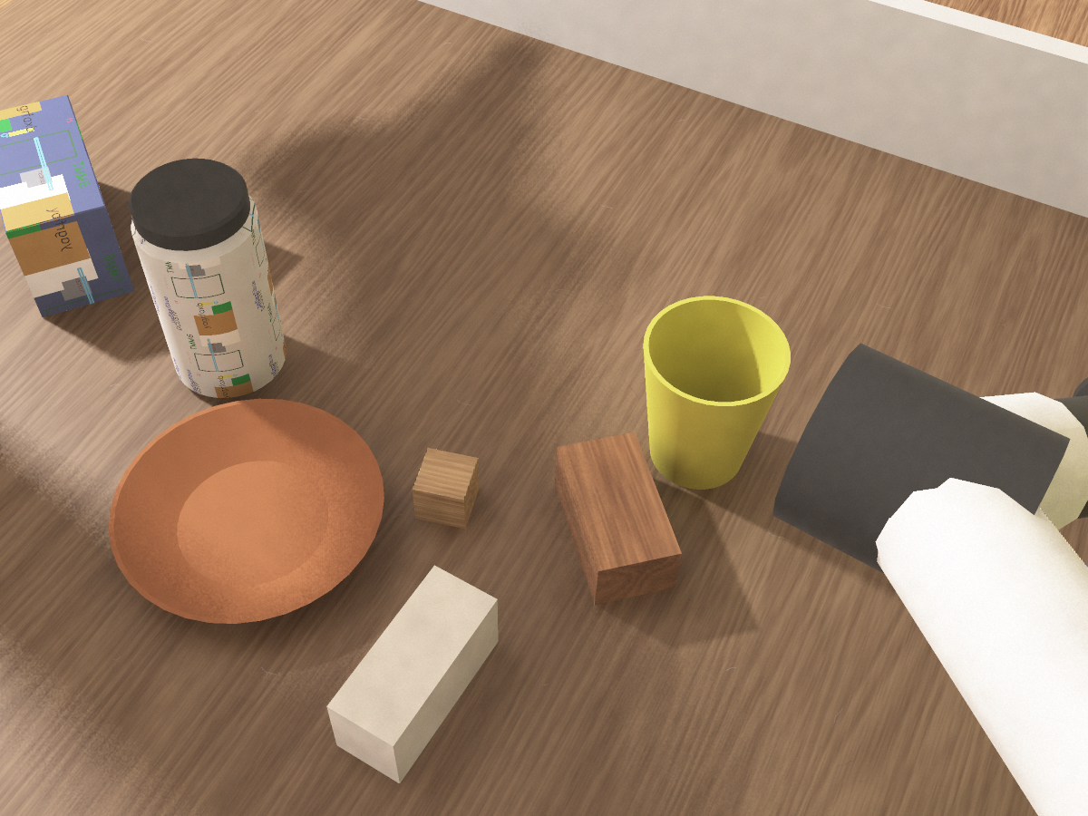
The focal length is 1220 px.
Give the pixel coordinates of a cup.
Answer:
(714,369)

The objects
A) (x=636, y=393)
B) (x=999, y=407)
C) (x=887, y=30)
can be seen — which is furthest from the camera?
(x=887, y=30)

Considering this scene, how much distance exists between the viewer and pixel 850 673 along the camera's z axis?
2.254 ft

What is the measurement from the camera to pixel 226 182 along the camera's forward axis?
713 mm

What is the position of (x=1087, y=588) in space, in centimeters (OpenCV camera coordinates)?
(18.3, 6.1, 40.9)

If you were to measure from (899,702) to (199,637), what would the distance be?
395mm

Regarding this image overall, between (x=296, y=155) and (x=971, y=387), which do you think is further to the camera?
(x=296, y=155)

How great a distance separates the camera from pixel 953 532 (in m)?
0.432

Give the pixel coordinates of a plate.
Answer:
[246, 510]

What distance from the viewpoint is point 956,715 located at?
0.672 m

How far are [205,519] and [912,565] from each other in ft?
1.473

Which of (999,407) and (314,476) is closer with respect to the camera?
(999,407)

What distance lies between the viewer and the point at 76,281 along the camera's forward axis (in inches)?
32.72

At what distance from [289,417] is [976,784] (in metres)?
0.453

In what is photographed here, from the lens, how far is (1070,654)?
0.389 m

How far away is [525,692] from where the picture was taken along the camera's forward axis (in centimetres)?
67.5

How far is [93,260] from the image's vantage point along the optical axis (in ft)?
2.705

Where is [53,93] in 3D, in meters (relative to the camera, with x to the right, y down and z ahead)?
(-0.401, -0.257, 0.997)
